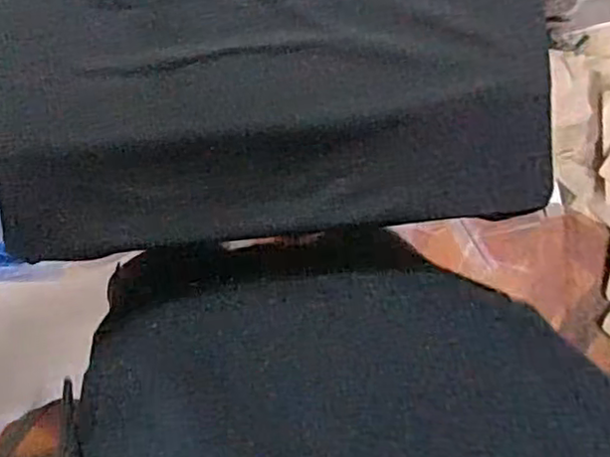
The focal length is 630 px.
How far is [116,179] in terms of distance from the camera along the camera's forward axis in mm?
488

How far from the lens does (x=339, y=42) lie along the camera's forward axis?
47.3 centimetres

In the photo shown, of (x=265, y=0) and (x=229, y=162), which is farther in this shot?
(x=229, y=162)

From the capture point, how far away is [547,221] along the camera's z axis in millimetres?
1452

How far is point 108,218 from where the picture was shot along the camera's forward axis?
1.623ft

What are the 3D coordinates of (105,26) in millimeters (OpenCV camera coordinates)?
(-148, -151, 439)

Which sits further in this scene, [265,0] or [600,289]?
[600,289]

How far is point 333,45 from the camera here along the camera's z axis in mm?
475

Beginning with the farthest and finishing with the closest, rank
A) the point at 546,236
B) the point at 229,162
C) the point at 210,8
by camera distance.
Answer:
the point at 546,236 > the point at 229,162 > the point at 210,8

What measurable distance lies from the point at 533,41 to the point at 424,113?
0.085 m

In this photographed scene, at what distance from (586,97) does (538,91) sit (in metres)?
1.043

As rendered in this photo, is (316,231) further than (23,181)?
Yes

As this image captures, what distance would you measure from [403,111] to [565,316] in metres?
1.123

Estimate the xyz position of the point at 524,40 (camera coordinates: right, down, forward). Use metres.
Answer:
(0.144, -0.131, 0.456)

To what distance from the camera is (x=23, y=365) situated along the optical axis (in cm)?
136.0

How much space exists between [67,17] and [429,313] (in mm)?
355

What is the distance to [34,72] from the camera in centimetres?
42.9

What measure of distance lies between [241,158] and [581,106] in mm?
1113

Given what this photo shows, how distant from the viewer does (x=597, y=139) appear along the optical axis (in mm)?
1431

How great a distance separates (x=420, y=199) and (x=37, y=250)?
29.8cm

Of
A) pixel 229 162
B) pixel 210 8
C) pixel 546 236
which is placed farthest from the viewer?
pixel 546 236

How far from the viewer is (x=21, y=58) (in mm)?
422

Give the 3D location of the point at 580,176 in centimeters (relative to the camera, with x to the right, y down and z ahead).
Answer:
(54.2, -12.2, 144.3)
